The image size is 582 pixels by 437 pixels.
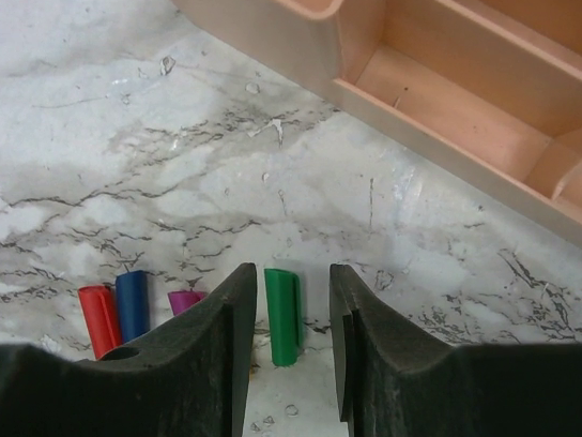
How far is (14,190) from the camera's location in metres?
0.208

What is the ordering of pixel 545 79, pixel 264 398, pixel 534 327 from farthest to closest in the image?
pixel 264 398 → pixel 534 327 → pixel 545 79

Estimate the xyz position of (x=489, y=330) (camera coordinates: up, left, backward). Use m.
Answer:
(-0.048, -0.084, -0.174)

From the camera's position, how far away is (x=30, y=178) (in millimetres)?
206

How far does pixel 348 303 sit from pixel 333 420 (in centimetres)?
10.9

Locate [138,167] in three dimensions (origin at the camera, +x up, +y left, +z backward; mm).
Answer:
(23, 70, -197)

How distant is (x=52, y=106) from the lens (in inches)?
8.00

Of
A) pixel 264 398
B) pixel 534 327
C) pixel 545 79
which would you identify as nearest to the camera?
pixel 545 79

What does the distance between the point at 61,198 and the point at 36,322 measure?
62 millimetres

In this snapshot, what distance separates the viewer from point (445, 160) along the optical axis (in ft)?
0.519

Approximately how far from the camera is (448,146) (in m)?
0.137

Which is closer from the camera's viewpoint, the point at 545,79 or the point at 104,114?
the point at 545,79

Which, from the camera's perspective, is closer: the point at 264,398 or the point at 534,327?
the point at 534,327

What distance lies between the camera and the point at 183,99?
0.193 meters

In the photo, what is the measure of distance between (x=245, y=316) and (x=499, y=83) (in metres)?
0.114

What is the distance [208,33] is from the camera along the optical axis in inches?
7.48

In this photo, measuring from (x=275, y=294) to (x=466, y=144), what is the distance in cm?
9.9

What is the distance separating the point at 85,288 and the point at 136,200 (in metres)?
0.046

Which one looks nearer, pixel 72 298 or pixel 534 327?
pixel 534 327

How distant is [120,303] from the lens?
0.628ft

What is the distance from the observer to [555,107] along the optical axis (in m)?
0.133

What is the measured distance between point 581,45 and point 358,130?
88 mm

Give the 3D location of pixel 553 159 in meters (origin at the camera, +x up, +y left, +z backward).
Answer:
(0.021, -0.093, -0.144)
